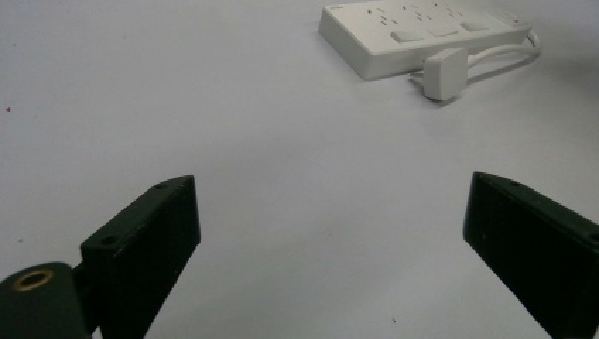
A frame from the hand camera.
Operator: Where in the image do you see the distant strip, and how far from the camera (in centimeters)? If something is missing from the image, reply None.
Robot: 416,34, 27.3 cm
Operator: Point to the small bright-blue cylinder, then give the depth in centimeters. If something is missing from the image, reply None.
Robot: None
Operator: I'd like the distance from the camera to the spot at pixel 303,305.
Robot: 14.3 cm
